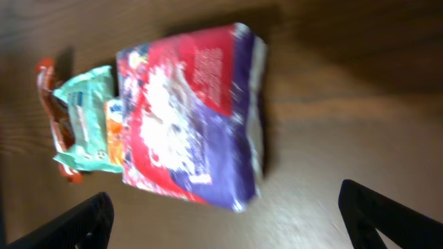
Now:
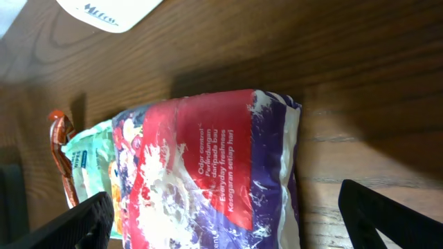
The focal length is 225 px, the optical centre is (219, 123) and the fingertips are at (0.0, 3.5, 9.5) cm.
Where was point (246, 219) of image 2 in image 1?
[227, 109]
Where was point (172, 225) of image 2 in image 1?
[175, 115]
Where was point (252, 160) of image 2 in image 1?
[233, 68]
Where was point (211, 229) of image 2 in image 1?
[202, 119]
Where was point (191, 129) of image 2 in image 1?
[189, 51]
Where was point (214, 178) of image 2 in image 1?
[205, 83]
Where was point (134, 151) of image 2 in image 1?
[139, 76]
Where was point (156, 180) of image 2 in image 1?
[162, 85]
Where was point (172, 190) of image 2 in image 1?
[174, 91]
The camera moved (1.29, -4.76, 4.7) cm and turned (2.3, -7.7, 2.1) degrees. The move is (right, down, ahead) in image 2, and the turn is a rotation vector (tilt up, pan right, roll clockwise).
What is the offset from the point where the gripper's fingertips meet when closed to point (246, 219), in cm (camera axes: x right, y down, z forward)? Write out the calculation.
In image 1: (227, 109)
Lens distortion: small
Corrected for the turn = (227, 109) rotated by (-2.3, 7.7, -2.1) degrees = (257, 117)
Disparity in y = 117 - 219 = -102 px
Pixels from centre = 117 - 123 = -6 px
Depth = (focal length * move down - pixels from centre * move ahead) / disparity = (225 * (-4.76) - (-6) * 4.7) / (-102) = (-1071 - (-28.2)) / (-102) = -1042.8 / (-102) = 10.2 cm
Right of the camera = (x - centre x) * depth / focal length = (246 - 219) * 10.2 / 225 = 1.2 cm
Down from the camera = (y - centre y) * depth / focal length = (219 - 123) * 10.2 / 225 = 4.4 cm
From the fingertips = (right, down, depth) - fingertips = (1.2, 4.4, 10.2) - (0.0, 3.5, 9.5) = (1.2, 0.9, 0.7) cm
Between the fingers? maybe
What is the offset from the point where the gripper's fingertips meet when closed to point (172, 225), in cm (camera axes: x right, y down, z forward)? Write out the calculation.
In image 1: (175, 115)
Lens distortion: small
Corrected for the turn = (175, 115) rotated by (-2.3, 7.7, -2.1) degrees = (206, 125)
Disparity in y = 125 - 225 = -100 px
Pixels from centre = 125 - 123 = 2 px
Depth = (focal length * move down - pixels from centre * move ahead) / disparity = (225 * (-4.76) - 2 * 4.7) / (-100) = (-1071 - 9.4) / (-100) = -1080.4 / (-100) = 10.8 cm
Right of the camera = (x - centre x) * depth / focal length = (172 - 219) * 10.8 / 225 = -2.3 cm
Down from the camera = (y - centre y) * depth / focal length = (225 - 123) * 10.8 / 225 = 4.9 cm
From the fingertips = (right, down, depth) - fingertips = (-2.3, 4.9, 10.8) - (0.0, 3.5, 9.5) = (-2.3, 1.4, 1.3) cm
Between the fingers? no
